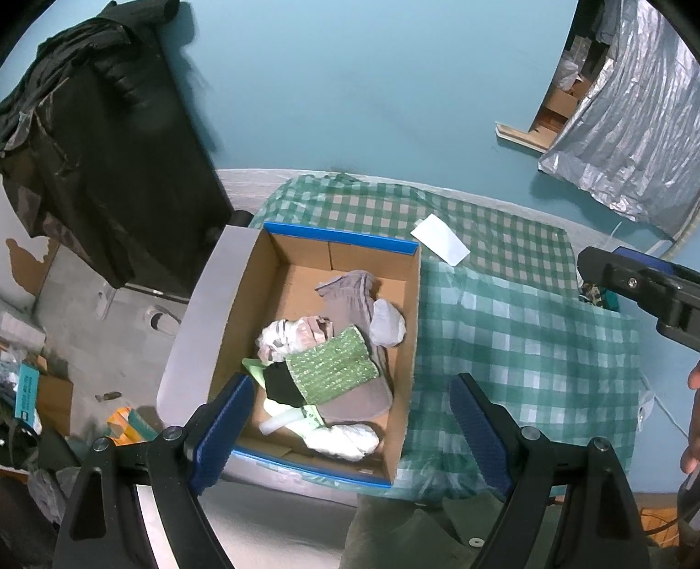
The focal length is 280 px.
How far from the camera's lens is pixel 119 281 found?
806mm

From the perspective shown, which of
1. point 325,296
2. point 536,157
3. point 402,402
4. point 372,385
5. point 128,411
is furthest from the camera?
point 128,411

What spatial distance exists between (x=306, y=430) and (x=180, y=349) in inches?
9.98

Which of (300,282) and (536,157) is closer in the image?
(300,282)

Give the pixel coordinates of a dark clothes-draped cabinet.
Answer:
[104, 163]

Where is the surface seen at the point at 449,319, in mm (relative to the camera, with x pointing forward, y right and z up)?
(437, 162, -56)

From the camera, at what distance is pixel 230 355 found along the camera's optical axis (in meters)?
0.333

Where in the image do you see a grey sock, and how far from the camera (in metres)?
[352,296], 0.393 metres

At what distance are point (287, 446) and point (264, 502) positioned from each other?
65.7cm

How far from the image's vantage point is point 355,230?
0.941 metres

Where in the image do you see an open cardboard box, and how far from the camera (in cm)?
(305,246), 42.3 cm

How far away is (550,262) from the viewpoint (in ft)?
2.852

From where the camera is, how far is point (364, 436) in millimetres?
320

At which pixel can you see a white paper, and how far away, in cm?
[439, 240], 89.1 cm

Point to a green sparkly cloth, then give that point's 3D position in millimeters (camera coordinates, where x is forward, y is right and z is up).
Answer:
(334,370), at (348, -20, -109)

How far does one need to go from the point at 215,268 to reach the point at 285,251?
0.494 ft

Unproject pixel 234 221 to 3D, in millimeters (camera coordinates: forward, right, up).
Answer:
(1152, -509, 282)

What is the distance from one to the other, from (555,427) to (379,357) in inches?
13.79

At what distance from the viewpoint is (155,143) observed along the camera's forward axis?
61.9 centimetres

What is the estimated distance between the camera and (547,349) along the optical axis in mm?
409

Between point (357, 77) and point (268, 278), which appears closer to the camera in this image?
point (268, 278)

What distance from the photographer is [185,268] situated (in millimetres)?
951
